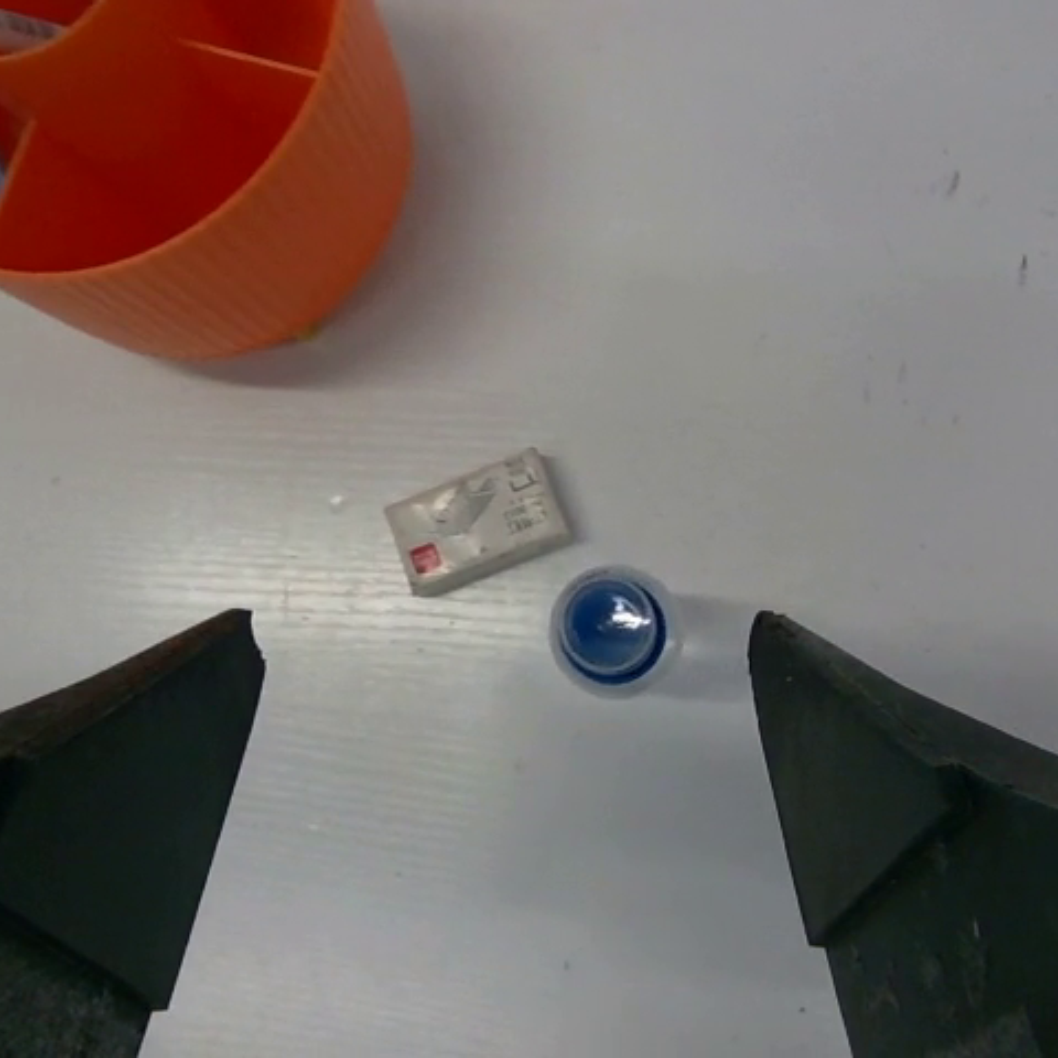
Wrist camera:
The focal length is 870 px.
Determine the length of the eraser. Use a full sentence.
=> Based on the photo, the length of the eraser is estimated at 5 cm.
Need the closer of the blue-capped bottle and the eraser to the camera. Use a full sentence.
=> From the camera's viewpoint, the closer of the blue-capped bottle and the eraser is the blue-capped bottle.
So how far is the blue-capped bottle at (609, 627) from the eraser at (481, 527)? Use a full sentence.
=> A straight line from the blue-capped bottle to the eraser would be 12 cm long.
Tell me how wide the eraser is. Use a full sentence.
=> The width across the eraser works out to 3 cm.
